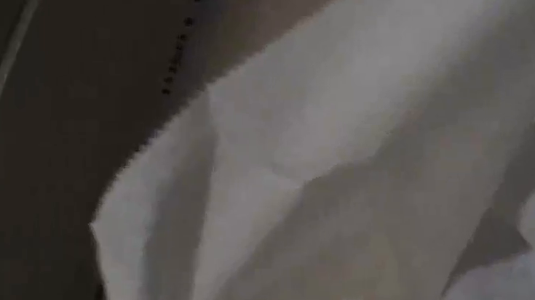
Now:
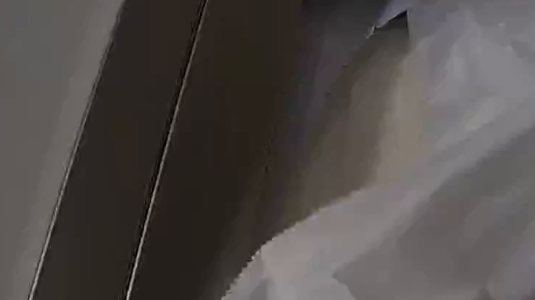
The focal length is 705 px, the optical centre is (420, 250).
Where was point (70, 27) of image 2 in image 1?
out of view
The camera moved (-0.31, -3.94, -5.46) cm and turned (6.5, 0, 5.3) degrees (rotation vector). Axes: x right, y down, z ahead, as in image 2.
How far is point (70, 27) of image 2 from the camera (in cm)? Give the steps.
In image 1: out of view, so can't triangulate
Depth by eye: about 23.1 cm
